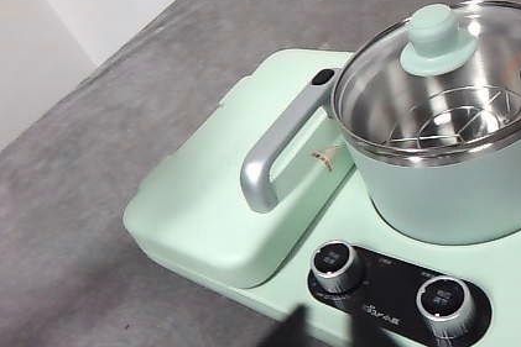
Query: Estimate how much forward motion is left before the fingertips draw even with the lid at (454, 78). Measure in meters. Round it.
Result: 0.25 m
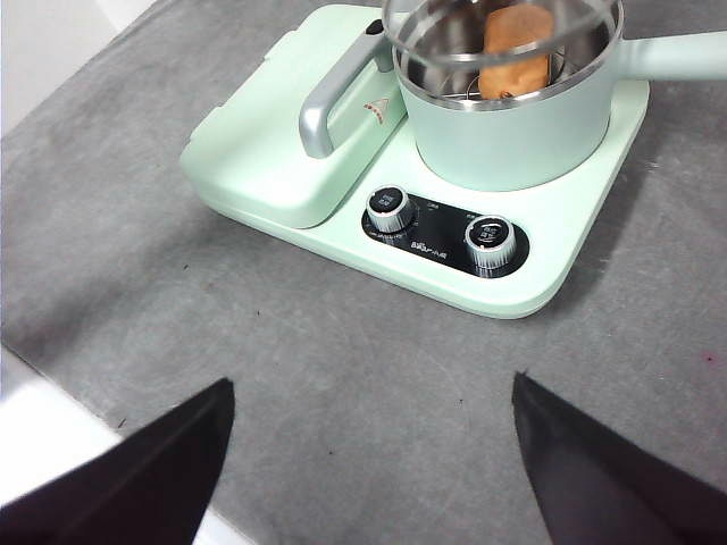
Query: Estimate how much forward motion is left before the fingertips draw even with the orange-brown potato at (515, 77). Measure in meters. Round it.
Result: 0.28 m
